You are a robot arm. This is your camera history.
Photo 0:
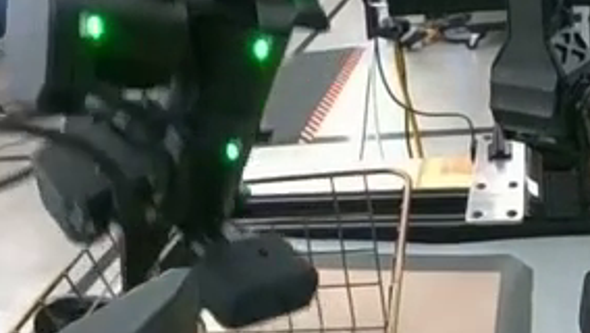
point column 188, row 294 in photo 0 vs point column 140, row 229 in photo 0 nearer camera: Point column 188, row 294 in photo 0.
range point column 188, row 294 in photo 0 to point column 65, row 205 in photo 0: 22.7 cm.
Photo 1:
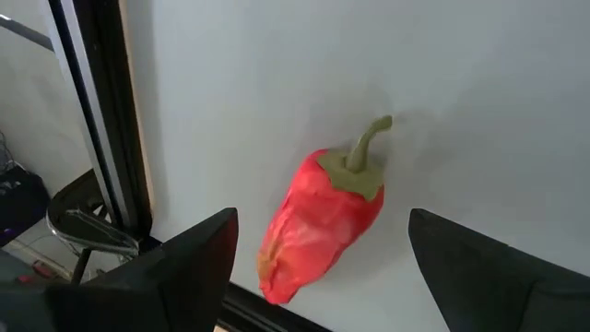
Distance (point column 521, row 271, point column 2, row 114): 262.8 cm.
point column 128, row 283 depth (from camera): 5.7 cm.
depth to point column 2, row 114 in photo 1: 184.9 cm.
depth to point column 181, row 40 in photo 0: 31.8 cm.
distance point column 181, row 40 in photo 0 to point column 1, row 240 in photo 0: 285.1 cm.
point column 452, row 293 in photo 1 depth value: 8.2 cm.
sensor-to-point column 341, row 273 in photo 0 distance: 56.8 cm.
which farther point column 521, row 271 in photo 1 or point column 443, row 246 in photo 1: Point column 443, row 246 in photo 1.
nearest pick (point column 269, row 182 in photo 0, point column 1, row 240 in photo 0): Point column 269, row 182 in photo 0.
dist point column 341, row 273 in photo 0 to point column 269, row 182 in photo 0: 15.5 cm.
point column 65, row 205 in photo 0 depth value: 31.0 cm.
